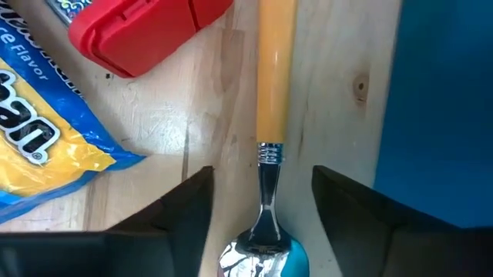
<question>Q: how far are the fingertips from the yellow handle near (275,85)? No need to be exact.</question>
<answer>4 cm</answer>
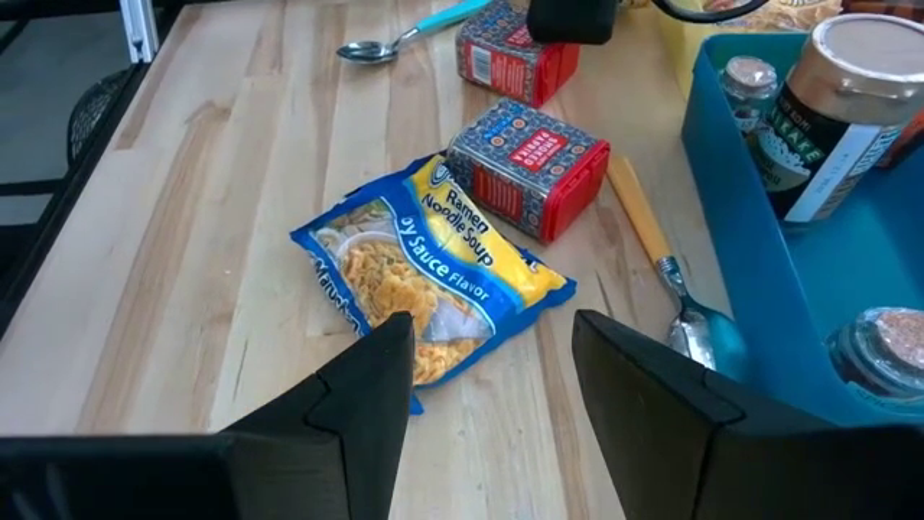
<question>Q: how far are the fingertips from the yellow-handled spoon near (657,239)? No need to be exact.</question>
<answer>22 cm</answer>
